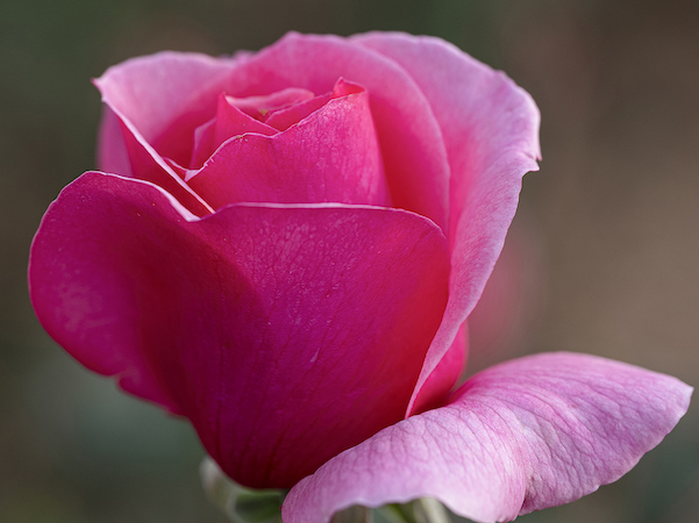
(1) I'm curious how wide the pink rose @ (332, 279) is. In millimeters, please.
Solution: 73
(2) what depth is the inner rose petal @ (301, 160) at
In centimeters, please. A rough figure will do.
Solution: 16
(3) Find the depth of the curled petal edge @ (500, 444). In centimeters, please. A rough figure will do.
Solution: 15
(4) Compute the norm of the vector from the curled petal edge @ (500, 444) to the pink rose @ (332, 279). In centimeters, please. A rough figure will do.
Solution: 3
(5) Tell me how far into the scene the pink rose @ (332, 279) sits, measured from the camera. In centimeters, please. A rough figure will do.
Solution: 16
